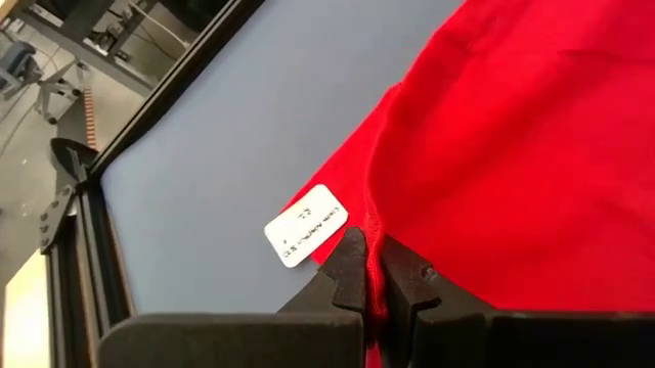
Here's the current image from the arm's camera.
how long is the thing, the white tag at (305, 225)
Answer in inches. I make the white tag at (305, 225) about 2.2 in.
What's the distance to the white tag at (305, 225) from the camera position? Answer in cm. 22.4 cm or so.
